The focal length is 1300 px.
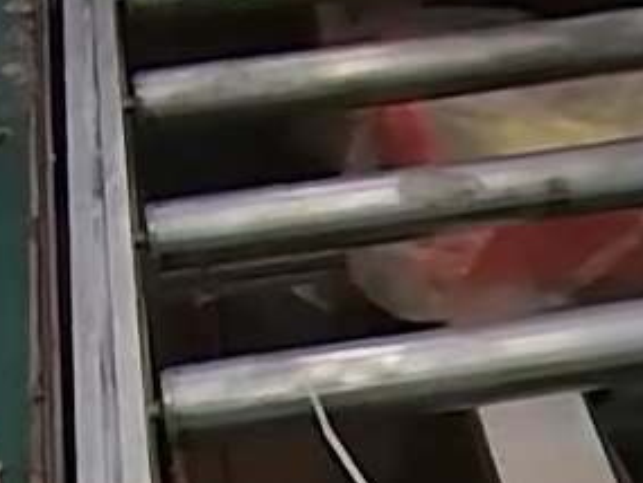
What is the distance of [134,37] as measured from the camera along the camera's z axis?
1.107 meters

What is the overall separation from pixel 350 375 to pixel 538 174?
0.707 ft

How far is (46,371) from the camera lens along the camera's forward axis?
74.8cm

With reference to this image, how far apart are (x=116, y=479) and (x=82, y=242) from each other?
18.5 centimetres

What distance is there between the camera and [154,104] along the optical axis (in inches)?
37.82

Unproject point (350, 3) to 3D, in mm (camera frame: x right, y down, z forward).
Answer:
(26, -214, 1163)

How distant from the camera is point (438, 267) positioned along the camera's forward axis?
3.321 feet

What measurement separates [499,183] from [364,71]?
0.537ft

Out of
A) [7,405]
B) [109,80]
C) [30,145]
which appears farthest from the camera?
[109,80]

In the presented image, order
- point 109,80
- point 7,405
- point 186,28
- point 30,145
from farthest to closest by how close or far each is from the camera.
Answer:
point 186,28, point 109,80, point 30,145, point 7,405

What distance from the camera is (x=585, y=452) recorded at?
1.067 m

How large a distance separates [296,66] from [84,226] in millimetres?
219

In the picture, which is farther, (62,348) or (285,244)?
(285,244)

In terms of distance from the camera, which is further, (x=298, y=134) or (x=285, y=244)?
(x=298, y=134)

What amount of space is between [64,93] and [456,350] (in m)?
0.336

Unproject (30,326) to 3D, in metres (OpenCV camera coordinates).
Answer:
(-0.173, 0.050, 0.764)

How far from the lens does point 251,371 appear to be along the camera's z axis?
0.775 meters

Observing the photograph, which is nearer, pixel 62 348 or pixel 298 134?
pixel 62 348

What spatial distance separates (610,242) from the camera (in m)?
1.029

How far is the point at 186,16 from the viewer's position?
1.087 metres

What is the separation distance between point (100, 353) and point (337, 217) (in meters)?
0.200

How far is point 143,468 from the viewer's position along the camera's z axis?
71.2 cm

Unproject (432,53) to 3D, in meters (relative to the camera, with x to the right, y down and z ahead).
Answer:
(0.084, -0.143, 0.985)
